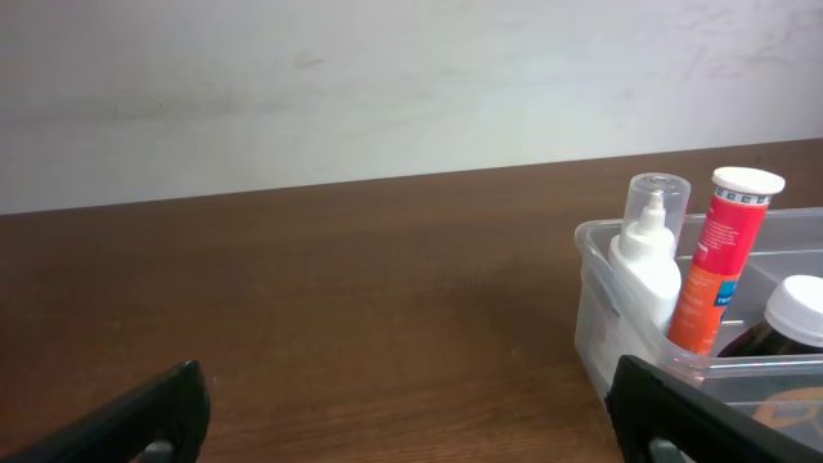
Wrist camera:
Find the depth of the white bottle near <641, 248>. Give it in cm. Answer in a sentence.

The white bottle near <641, 248> appears at a camera distance of 24.5 centimetres.

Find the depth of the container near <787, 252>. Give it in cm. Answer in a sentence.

The container near <787, 252> appears at a camera distance of 31.4 centimetres.

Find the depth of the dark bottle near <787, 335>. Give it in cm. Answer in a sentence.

The dark bottle near <787, 335> appears at a camera distance of 19.6 centimetres.

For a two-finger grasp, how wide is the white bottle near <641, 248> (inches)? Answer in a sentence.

Edge to edge, the white bottle near <641, 248> spans 1.3 inches.

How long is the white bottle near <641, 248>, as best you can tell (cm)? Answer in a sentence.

The physical length of the white bottle near <641, 248> comes to roughly 6.7 centimetres.

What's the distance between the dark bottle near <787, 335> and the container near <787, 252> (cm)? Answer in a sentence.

A straight line from the dark bottle near <787, 335> to the container near <787, 252> would be 16.3 centimetres long.

